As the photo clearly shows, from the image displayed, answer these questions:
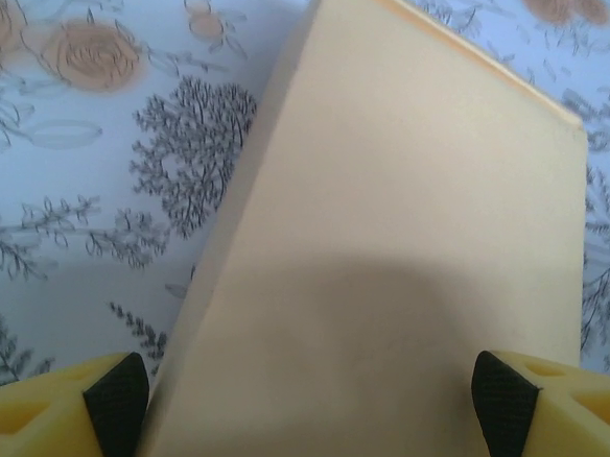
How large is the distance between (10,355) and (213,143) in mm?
85

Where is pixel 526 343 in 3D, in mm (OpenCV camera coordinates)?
(59, 31, 109)

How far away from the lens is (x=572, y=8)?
0.25 m

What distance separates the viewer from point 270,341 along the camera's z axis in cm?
8.2

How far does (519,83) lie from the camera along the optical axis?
128mm

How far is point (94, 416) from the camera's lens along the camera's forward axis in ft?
0.24

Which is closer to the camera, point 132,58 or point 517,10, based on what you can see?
point 132,58

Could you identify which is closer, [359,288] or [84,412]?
[84,412]

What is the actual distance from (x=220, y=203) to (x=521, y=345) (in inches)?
3.88

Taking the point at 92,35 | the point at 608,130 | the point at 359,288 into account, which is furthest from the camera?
the point at 608,130

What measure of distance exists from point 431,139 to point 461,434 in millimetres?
74

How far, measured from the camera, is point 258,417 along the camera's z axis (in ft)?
0.26

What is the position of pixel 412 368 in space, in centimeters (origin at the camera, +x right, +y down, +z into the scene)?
(2.5, 3.2, 9.3)

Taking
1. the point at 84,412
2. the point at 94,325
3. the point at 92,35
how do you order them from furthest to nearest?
the point at 92,35, the point at 94,325, the point at 84,412

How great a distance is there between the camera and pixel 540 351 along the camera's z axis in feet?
0.36

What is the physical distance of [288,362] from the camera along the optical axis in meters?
0.08

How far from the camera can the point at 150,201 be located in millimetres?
129

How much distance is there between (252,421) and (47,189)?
0.301ft

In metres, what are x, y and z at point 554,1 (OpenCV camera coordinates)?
(0.151, -0.138, 0.244)

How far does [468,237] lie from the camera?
0.355ft

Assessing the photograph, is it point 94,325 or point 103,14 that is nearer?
point 94,325

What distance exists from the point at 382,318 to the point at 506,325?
0.125ft

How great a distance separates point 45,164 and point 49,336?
5.1 centimetres
